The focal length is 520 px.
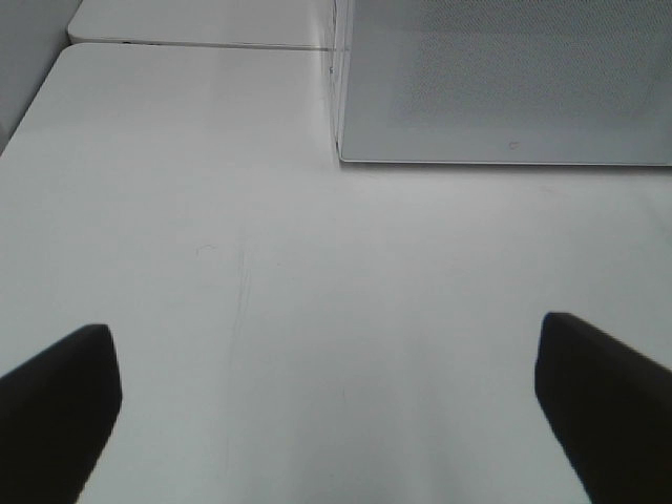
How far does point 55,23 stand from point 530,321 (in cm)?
66.6

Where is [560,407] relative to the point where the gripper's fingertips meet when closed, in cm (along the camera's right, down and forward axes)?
(4.9, 0.7, -0.8)

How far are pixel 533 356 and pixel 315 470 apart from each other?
7.47 inches

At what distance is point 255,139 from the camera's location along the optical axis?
57.3 cm

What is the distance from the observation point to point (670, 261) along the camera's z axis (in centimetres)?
47.9

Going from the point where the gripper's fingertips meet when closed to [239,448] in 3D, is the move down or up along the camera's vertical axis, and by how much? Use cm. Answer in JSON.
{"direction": "down", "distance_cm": 11.6}

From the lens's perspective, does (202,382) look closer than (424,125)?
Yes

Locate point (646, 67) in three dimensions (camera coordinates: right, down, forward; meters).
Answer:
(0.275, -0.142, 0.461)

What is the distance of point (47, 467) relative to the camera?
0.305 feet

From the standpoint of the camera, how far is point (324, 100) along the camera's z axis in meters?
0.628

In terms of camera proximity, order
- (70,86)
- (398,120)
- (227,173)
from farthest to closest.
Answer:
(70,86) > (227,173) > (398,120)

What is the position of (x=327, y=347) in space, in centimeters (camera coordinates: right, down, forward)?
(-0.5, 9.2, 40.5)

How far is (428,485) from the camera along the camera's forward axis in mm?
340

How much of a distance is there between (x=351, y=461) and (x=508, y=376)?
0.137 meters

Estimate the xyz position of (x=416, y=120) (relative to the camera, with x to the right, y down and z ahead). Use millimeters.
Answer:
(78, -103, 493)

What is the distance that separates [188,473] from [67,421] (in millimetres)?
272

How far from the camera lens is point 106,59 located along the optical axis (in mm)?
667

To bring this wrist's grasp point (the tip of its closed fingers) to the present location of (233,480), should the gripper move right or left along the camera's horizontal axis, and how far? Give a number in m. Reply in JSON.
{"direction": "left", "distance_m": 0.065}

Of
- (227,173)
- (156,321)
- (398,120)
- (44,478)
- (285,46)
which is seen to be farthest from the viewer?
(285,46)

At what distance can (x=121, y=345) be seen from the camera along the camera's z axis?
15.64 inches

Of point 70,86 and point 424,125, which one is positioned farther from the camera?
point 70,86

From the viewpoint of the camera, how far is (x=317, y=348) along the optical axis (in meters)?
0.404

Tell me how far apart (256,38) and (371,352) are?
1.638 ft

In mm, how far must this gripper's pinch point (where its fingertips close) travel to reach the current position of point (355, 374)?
281

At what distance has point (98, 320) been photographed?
0.411 m

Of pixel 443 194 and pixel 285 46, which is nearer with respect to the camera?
pixel 443 194

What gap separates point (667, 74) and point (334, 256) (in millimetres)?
340
